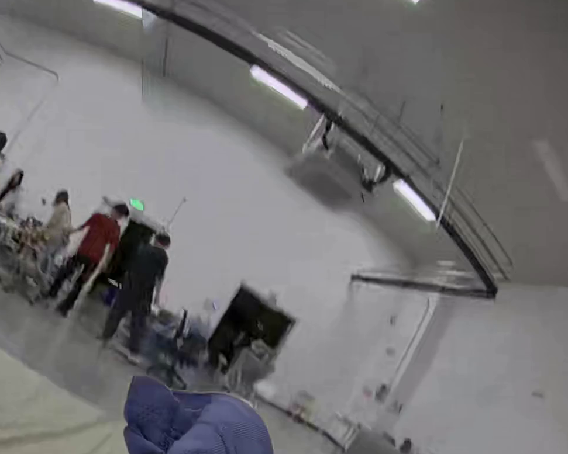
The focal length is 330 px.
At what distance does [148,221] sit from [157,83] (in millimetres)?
3287

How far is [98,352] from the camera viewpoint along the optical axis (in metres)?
3.299

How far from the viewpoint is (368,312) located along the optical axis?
8.363 m

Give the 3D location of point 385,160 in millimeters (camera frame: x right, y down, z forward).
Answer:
(1246, -821, 4007)

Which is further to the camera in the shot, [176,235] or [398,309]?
[398,309]

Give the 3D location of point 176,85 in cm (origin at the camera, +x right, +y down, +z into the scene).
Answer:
(-219.8, -339.4, 717.3)

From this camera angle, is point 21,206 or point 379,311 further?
point 379,311

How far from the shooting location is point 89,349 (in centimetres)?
321.7

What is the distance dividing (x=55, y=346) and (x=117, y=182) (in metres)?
4.522

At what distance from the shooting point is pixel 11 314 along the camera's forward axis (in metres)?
2.542

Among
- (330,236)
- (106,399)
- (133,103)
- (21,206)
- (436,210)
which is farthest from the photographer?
(330,236)

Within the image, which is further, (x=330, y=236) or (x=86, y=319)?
(x=330, y=236)

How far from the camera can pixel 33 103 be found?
19.126ft

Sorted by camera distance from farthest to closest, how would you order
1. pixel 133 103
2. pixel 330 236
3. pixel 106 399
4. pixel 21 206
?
pixel 330 236 → pixel 133 103 → pixel 21 206 → pixel 106 399

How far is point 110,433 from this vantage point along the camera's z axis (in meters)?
0.907

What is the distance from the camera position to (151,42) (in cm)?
548.2

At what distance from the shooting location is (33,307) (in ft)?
10.561

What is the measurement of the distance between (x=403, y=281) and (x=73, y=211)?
696.6 cm

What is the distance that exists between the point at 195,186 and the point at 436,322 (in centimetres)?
640.3

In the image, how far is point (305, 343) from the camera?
757.6cm

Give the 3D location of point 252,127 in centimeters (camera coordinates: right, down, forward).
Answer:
(-60.9, -232.2, 770.2)

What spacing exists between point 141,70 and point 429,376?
9236 mm

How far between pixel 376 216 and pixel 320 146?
15.110 feet
